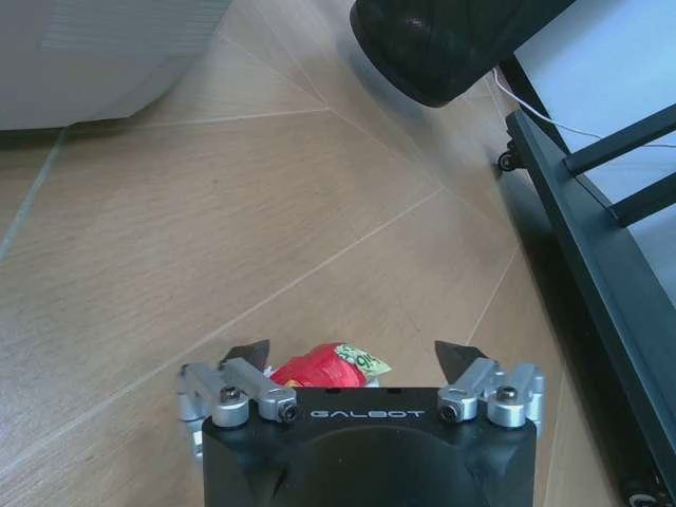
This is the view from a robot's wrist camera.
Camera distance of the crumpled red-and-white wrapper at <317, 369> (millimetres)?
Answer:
Roughly 212 mm.
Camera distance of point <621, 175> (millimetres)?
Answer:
Roughly 1012 mm.
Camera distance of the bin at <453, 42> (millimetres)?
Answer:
Roughly 472 mm.
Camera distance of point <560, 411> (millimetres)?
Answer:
Roughly 475 mm.
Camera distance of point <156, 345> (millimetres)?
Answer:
Roughly 213 mm.
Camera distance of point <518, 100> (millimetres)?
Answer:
Roughly 1216 mm.
